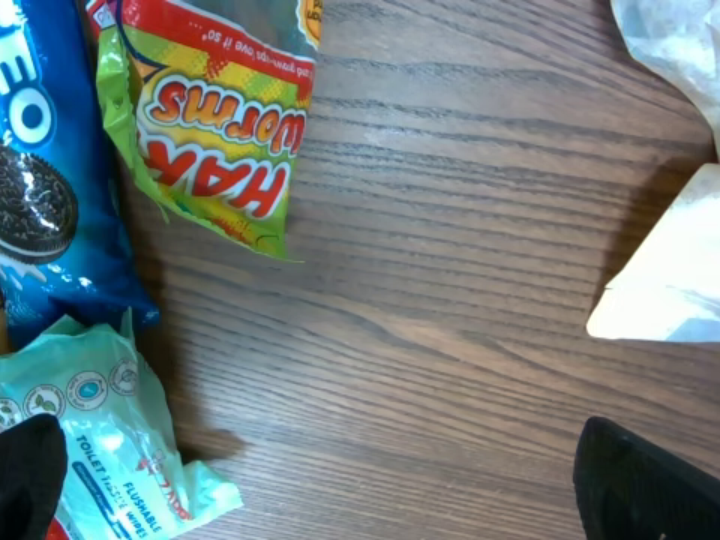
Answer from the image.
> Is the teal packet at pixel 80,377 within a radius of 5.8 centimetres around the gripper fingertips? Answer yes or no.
No
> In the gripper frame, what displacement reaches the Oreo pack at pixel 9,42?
9.6 centimetres to the left / 7.0 centimetres up / 9.8 centimetres forward
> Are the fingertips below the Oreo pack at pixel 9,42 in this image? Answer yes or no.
Yes
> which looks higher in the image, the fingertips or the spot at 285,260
The spot at 285,260
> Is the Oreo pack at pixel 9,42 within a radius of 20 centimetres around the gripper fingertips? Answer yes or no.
Yes
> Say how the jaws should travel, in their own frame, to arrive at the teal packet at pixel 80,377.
8.5 centimetres to the left / 4.1 centimetres down / 7.1 centimetres forward
